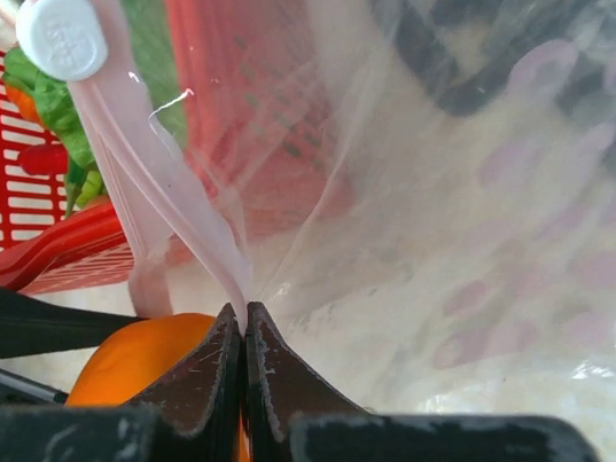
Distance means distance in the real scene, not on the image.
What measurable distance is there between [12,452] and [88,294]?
52.1 cm

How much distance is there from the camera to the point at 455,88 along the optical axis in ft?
1.19

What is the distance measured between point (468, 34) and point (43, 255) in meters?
0.30

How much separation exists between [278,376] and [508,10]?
1.050 ft

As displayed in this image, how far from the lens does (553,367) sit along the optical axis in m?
0.33

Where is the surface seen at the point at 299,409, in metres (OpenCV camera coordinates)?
(-0.001, 0.027, 0.075)

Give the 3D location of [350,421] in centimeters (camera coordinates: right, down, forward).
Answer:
(0.3, 1.3, 3.3)

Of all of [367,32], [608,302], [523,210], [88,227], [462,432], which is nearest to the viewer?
[462,432]

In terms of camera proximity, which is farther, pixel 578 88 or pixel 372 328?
pixel 372 328

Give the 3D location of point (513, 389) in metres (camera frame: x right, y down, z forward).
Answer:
(0.132, 0.103, 0.333)

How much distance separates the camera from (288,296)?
0.40 metres

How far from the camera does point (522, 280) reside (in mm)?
338

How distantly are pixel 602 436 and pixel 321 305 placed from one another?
19.6 centimetres

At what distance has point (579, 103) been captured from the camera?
32.3cm

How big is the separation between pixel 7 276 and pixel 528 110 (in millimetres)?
325

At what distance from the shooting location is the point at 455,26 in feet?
1.15

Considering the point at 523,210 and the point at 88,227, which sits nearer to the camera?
the point at 88,227

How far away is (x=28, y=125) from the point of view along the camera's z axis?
1.399 ft

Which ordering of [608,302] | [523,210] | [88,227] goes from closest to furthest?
[88,227]
[608,302]
[523,210]

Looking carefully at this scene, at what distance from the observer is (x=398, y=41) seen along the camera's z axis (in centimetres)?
36.6

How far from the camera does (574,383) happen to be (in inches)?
12.62

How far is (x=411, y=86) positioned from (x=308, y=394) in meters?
0.33

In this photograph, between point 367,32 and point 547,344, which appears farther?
point 367,32
